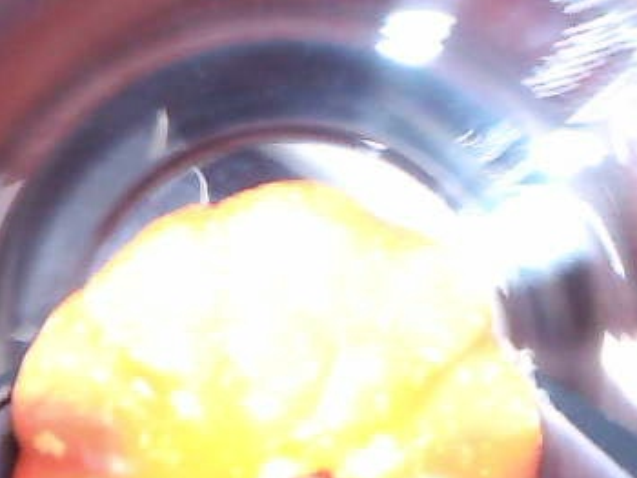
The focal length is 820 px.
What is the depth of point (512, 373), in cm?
10.9
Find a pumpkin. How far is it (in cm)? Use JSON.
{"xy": [275, 415], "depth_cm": 9.8}
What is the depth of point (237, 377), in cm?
9.9
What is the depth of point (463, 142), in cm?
22.7
